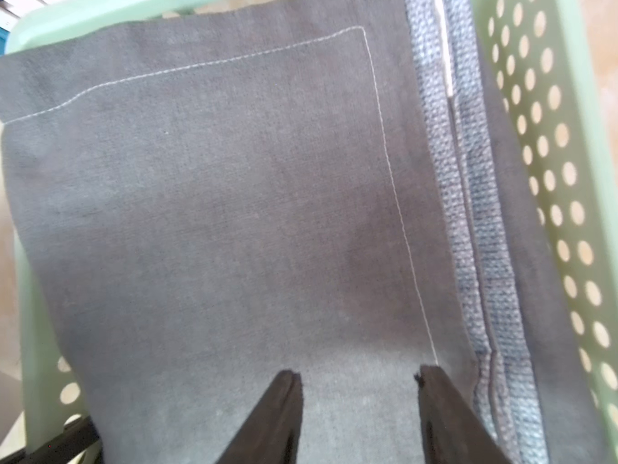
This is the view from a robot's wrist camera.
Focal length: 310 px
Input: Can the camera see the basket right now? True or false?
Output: True.
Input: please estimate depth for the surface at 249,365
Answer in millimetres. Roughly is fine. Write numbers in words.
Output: One hundred fifty-two millimetres.
